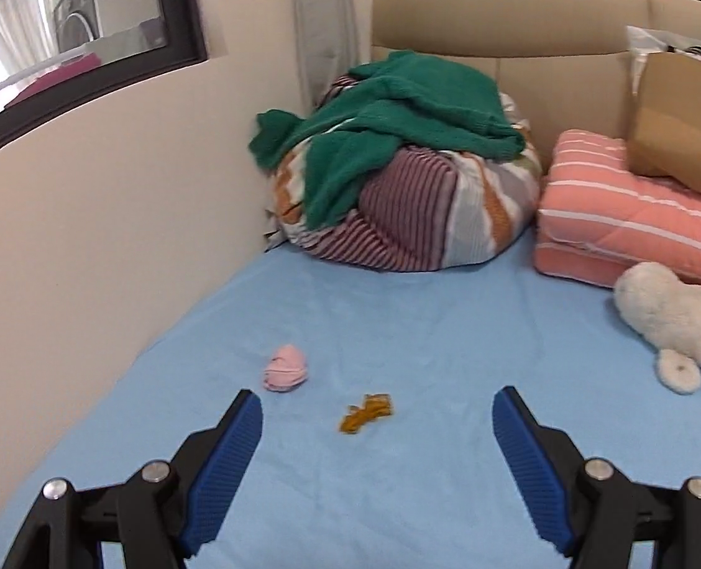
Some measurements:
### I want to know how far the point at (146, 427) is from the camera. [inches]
Close to 20.5 inches.

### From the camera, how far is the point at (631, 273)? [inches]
About 18.5 inches from the camera.

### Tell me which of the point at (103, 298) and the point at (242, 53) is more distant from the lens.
The point at (242, 53) lies farther out.

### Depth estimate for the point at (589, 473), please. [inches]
Somewhere near 2.5 inches.

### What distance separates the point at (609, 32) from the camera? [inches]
The camera is 25.6 inches from the point at (609, 32).

